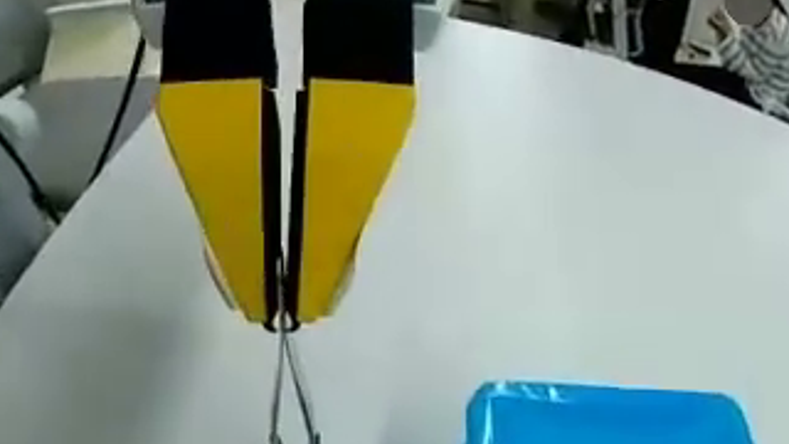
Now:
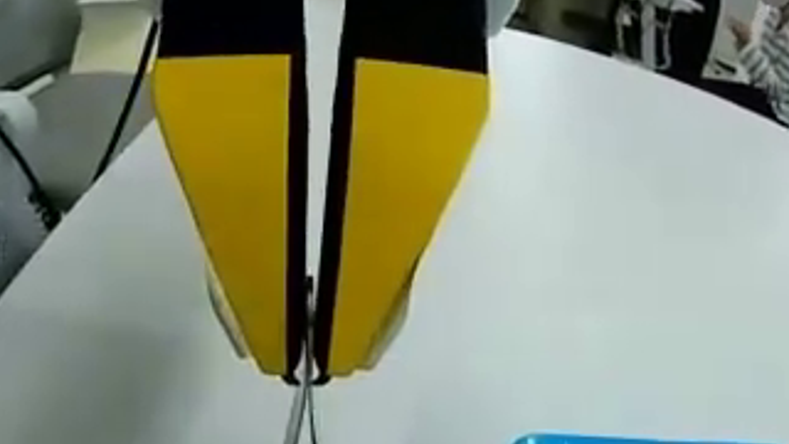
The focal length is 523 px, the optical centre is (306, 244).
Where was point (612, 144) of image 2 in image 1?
[577, 129]
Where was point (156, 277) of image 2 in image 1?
[154, 267]
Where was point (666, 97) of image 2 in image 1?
[637, 86]
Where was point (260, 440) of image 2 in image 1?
[256, 406]
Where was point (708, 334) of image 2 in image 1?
[672, 301]
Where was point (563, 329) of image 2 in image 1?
[530, 300]
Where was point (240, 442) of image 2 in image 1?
[239, 409]
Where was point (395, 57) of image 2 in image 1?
moved
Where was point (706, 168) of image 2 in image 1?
[671, 149]
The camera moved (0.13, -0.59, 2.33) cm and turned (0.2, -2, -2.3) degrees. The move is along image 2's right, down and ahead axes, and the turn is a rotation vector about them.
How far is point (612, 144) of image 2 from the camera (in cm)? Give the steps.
Same point in image 1: (577, 129)
Lens distortion: too large to triangulate
Depth ≈ 38.3 cm
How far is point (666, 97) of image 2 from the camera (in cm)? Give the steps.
Same point in image 1: (637, 86)
Lens distortion: too large to triangulate
Depth ≈ 50.4 cm
